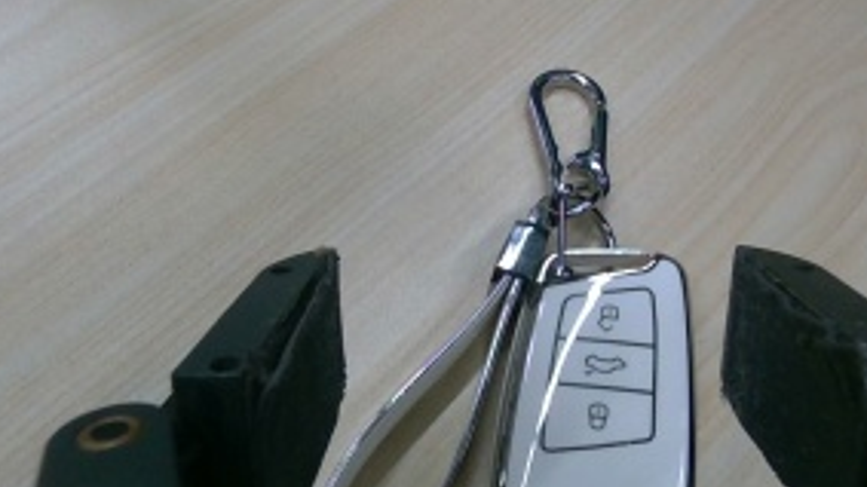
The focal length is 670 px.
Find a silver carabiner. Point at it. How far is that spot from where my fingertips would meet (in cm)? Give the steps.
Where the fingertips would meet: at (541, 289), depth ≈ 11.4 cm
Silver carabiner: at (580, 176), depth ≈ 17.5 cm
Ahead = object depth - fingertip depth = 17.5 - 11.4 = 6.1 cm
Right of the fingertips ≈ 1.6 cm
Down from the fingertips ≈ -2.6 cm
Straight-line distance = sqrt(ahead^2 + right^2 + down^2) = sqrt(6.1^2 + 1.6^2 + (-2.6)^2) = 6.8 cm
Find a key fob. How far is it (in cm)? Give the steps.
Pixel: (595, 442)
Edge pixels: (503, 404), (690, 404)
Size in the image = 690 - 503 = 187 px
Actual size ≈ 3.8 cm
Depth = focal length * actual size / size in the image = 670 * 3.8 / 187 = 13.6 cm
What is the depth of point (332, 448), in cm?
14.4
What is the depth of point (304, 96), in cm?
18.6
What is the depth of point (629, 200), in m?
0.177
